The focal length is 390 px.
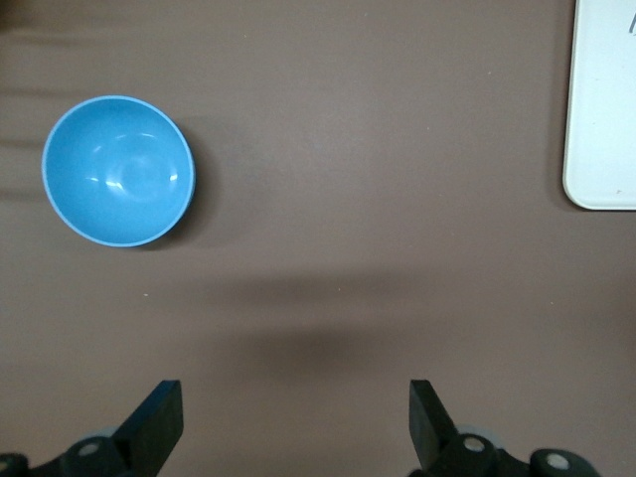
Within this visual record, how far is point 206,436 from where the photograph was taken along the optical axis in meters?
0.425

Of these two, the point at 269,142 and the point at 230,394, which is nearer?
the point at 269,142

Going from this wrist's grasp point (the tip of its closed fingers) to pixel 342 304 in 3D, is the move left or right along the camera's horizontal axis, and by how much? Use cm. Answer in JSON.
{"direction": "right", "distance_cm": 3.3}

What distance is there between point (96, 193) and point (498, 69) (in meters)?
0.421

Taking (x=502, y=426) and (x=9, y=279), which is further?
(x=502, y=426)

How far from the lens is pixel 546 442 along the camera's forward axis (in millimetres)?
435

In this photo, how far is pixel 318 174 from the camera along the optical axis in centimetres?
39.8

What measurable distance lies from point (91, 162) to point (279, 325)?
24.6 centimetres

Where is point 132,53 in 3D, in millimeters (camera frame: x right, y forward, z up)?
(-189, 382, 190)

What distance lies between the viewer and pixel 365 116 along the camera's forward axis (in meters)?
0.393

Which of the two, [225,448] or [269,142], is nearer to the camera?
[269,142]

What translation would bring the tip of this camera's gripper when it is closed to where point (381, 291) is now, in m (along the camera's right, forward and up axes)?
(0.074, 0.248, 0.010)

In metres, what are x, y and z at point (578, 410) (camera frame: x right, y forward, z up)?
(0.291, 0.432, -0.190)

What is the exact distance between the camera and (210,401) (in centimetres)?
42.1

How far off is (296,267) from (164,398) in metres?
0.276

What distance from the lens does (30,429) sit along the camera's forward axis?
419 mm

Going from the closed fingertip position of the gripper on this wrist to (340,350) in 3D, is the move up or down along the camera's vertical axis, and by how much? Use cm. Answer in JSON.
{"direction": "down", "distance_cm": 5.4}

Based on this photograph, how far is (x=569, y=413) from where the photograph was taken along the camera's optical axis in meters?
0.432

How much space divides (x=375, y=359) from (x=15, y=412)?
396 millimetres

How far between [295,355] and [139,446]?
1.010 ft

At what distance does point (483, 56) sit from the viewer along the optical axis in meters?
0.389

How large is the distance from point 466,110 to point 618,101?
0.158m

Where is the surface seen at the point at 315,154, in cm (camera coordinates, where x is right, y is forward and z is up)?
(-0.6, 39.6, 9.1)

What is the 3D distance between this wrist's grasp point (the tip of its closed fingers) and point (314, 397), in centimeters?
28.0

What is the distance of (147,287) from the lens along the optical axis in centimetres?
40.6
